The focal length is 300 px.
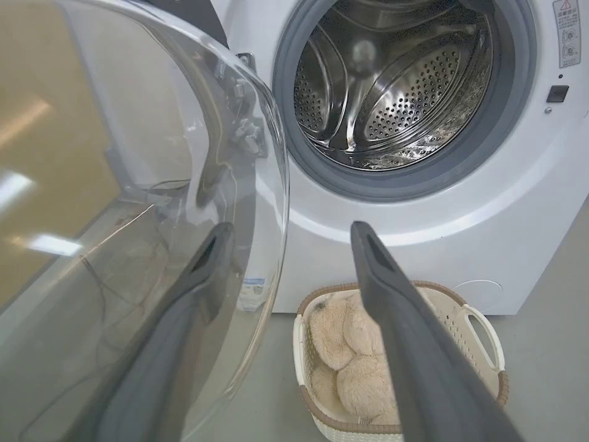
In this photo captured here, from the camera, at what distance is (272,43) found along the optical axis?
36.8cm

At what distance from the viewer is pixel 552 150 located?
410 millimetres

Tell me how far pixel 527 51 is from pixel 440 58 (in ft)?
1.16

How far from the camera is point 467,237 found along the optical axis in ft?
1.64

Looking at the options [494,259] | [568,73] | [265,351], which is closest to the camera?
[568,73]

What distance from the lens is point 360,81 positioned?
725mm

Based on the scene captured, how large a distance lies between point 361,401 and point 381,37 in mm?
728

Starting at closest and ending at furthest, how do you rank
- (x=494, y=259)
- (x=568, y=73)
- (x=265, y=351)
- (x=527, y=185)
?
(x=568, y=73), (x=527, y=185), (x=494, y=259), (x=265, y=351)

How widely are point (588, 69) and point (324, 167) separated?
1.169 ft

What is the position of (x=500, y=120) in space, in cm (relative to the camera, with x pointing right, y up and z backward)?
(28.2, 13.7, -39.8)

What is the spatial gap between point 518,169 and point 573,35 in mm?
181

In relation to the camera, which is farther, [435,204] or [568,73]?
[435,204]

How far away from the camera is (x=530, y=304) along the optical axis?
67.1cm

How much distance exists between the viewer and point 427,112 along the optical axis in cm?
70.1

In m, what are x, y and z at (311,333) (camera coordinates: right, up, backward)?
(0.030, -0.196, -0.532)

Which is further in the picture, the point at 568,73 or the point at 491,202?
the point at 491,202

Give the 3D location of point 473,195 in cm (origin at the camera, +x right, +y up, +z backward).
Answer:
(28.6, 4.1, -47.2)

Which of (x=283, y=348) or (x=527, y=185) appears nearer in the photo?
(x=527, y=185)

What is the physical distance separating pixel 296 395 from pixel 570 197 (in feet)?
1.87

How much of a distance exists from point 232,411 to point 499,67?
2.277 feet

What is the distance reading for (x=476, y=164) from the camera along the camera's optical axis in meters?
0.44

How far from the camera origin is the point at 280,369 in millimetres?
612

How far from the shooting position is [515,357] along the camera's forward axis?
0.58 metres
